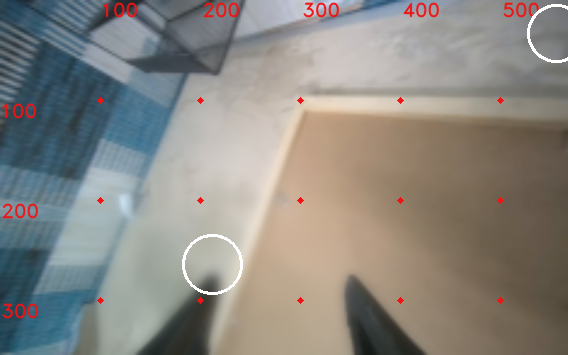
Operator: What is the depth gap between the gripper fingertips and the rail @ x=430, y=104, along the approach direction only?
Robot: 0.113 meters
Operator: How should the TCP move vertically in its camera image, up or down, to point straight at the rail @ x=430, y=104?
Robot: up
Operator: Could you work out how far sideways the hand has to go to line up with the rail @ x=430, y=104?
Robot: right: 0.128 meters
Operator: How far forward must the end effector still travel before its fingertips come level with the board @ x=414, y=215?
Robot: 0.063 meters
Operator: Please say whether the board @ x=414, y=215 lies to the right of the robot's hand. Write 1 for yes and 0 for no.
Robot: 1
